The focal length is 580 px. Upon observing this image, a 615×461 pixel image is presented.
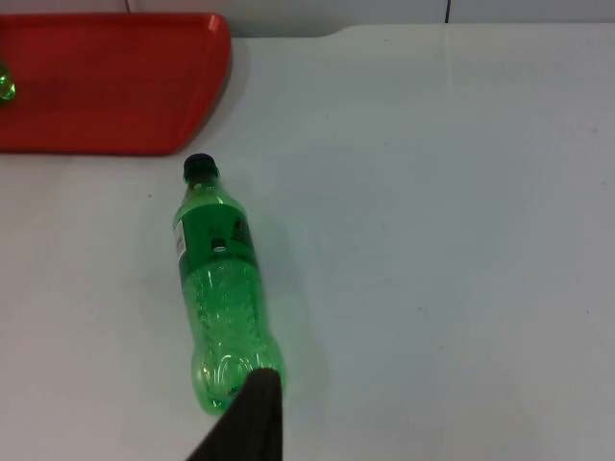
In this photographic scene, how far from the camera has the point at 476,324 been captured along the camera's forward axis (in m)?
0.450

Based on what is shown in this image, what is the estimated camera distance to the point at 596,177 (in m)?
0.543

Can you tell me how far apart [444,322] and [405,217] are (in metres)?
0.112

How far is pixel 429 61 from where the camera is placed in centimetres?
67.6

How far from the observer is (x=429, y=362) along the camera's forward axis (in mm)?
431

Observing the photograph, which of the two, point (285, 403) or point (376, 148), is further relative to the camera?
point (376, 148)

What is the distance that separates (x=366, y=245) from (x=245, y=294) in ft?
0.475

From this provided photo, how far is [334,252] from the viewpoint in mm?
503

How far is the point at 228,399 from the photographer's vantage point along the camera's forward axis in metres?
0.358

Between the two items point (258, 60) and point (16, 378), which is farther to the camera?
point (258, 60)

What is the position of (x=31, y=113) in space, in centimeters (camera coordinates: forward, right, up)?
(64.6, -30.1, 14.6)

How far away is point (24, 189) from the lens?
57.4 cm

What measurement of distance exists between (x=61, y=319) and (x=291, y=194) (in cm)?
22.5

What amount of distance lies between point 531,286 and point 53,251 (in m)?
0.407

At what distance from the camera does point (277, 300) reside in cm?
47.5

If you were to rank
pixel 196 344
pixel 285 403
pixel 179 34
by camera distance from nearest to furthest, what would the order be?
1. pixel 196 344
2. pixel 285 403
3. pixel 179 34

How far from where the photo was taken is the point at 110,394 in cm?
42.9

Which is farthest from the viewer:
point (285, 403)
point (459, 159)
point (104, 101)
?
point (104, 101)

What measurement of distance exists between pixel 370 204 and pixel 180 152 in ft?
0.673

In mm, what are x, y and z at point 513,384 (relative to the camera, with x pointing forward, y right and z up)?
(417, 146, -97)

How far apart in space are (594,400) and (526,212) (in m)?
0.177

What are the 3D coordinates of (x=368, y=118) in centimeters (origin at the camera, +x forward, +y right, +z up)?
(61.7, 6.5, 13.6)
